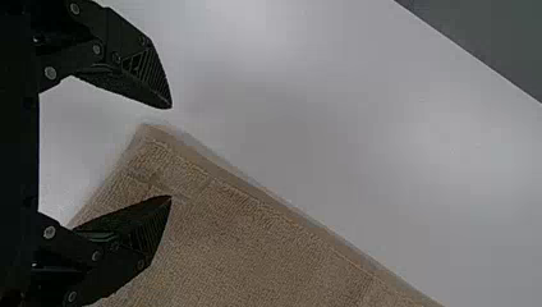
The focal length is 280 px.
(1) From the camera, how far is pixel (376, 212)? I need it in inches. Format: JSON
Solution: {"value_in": 8.9}
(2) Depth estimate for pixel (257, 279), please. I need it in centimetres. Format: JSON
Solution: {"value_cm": 20.2}
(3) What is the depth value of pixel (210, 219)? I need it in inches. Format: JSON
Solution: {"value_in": 8.0}
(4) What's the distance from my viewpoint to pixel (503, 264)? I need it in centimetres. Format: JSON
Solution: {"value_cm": 23.8}
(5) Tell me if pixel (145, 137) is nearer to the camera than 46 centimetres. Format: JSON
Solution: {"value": true}
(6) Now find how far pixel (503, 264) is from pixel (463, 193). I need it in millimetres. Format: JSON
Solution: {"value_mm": 68}
